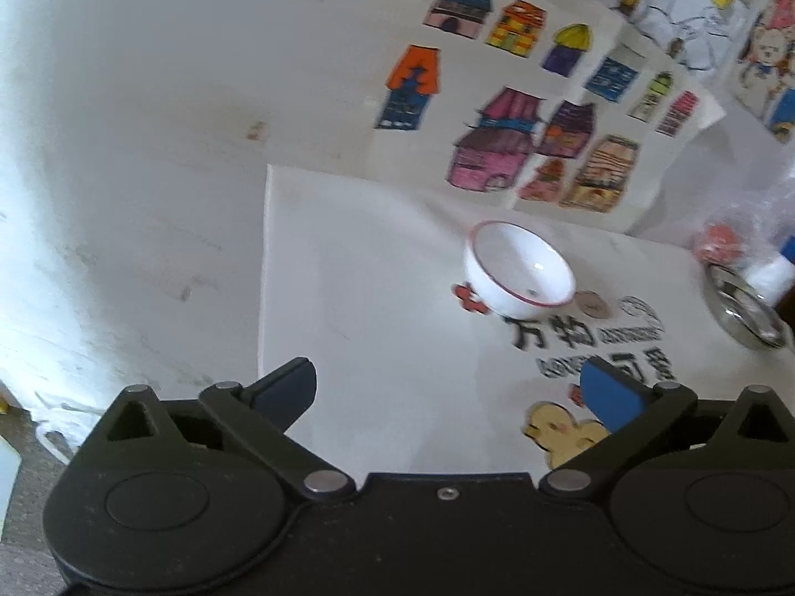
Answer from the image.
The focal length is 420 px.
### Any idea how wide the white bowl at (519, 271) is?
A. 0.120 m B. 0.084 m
B. 0.084 m

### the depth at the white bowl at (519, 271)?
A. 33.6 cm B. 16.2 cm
A. 33.6 cm

